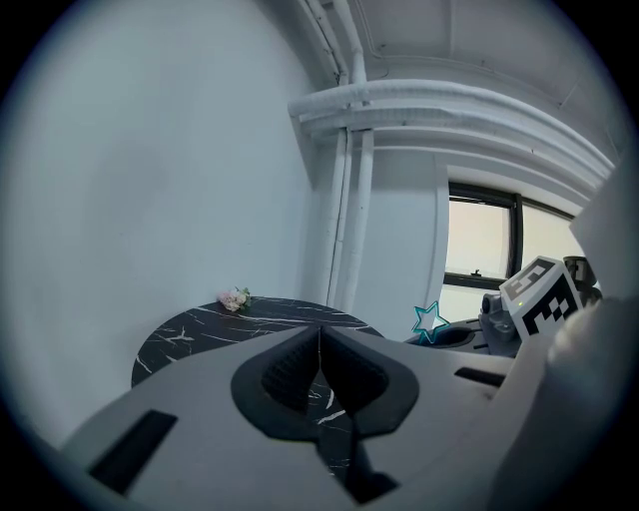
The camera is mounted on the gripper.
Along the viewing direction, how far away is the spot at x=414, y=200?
42.1 in.
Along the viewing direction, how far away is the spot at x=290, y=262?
48.0 in.
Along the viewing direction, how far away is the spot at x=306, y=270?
55.2 in.
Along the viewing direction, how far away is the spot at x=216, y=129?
19.1 in.
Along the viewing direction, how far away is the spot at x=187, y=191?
18.1 in.
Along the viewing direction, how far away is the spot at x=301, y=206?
49.4 in.
